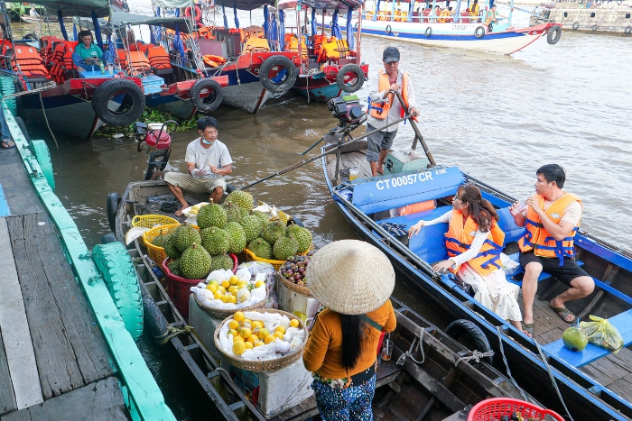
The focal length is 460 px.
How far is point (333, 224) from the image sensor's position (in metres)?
7.21

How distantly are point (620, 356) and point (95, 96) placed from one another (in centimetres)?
840

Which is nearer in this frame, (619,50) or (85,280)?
(85,280)

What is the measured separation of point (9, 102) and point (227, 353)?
6859mm

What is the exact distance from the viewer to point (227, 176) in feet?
28.3

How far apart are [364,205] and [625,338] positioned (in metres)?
2.94

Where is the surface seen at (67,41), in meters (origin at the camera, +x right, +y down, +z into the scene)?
(-5.82, -3.97, 10.87)

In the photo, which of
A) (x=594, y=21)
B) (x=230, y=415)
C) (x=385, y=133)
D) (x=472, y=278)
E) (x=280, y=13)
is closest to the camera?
(x=230, y=415)

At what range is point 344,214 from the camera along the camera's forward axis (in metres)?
5.81

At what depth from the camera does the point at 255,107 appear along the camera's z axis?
39.1 feet

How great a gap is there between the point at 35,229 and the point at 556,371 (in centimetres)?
373

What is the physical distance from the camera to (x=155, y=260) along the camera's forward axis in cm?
455

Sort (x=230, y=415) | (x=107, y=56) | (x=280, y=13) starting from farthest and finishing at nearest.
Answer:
(x=280, y=13), (x=107, y=56), (x=230, y=415)

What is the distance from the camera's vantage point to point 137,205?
5914mm

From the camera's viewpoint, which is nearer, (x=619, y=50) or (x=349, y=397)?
(x=349, y=397)

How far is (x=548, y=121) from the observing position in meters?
12.5

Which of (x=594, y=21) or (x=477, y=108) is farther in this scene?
(x=594, y=21)

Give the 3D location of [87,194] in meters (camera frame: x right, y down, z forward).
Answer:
(-3.82, -0.27, 7.74)

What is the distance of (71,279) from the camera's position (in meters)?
2.60

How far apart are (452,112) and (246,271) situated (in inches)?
438

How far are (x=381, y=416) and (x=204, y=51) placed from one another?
39.4 ft

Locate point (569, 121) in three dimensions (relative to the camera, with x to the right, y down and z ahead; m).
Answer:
(6.81, -2.40, 12.48)

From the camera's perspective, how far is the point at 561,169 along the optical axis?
162 inches
